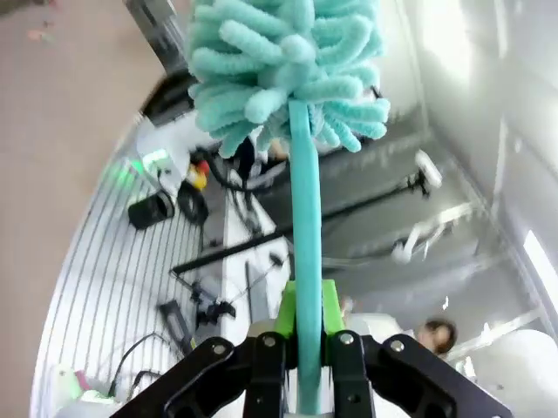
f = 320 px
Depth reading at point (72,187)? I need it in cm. 44.3
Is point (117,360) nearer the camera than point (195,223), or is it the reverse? point (117,360)
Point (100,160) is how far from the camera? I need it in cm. 53.0
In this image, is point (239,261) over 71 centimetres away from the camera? Yes
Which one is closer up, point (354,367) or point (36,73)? point (354,367)
